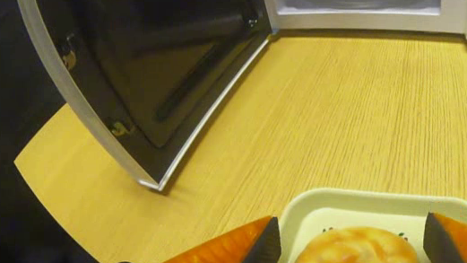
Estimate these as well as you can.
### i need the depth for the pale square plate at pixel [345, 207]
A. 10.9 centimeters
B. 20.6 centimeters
B

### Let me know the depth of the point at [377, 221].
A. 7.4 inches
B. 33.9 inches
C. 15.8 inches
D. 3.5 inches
A

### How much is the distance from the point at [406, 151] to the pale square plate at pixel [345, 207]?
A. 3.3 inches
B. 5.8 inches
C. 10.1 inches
A

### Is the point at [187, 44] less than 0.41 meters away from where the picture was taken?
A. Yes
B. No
A

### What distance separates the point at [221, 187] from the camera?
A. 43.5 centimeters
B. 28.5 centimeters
B

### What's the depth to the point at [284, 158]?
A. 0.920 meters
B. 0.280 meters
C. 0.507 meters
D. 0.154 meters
B

